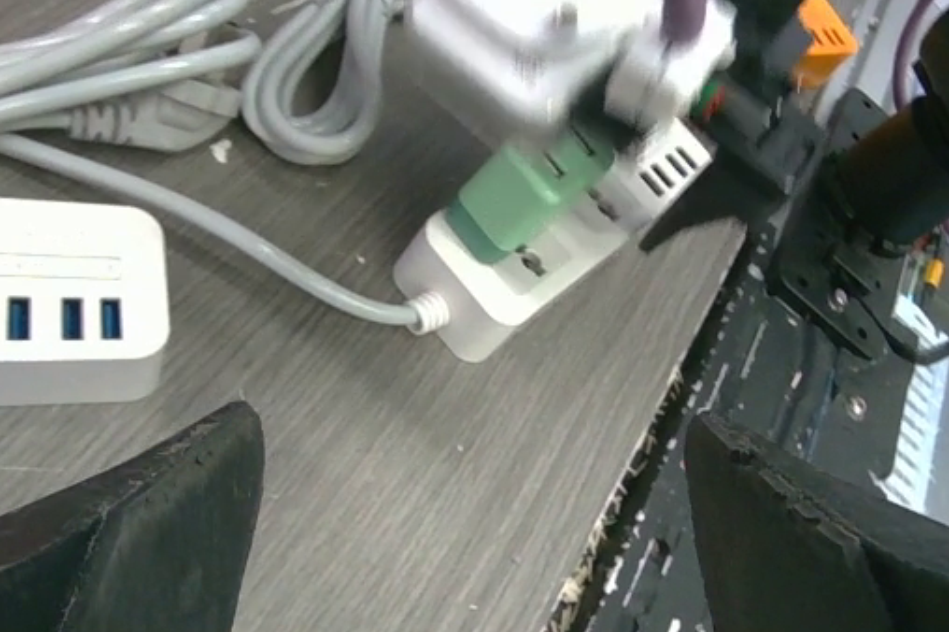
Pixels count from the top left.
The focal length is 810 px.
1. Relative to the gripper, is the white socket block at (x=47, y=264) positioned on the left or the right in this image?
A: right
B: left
B
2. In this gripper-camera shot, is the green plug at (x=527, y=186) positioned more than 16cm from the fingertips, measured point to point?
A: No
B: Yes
A
